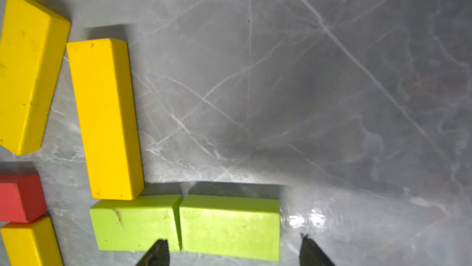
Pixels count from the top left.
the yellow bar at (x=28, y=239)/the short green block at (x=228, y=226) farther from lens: the yellow bar
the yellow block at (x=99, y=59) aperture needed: 3.3 centimeters
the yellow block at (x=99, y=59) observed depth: 11.9 centimeters
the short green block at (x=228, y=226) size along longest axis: 5.9 centimeters
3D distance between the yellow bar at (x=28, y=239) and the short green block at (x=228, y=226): 15.0 centimeters
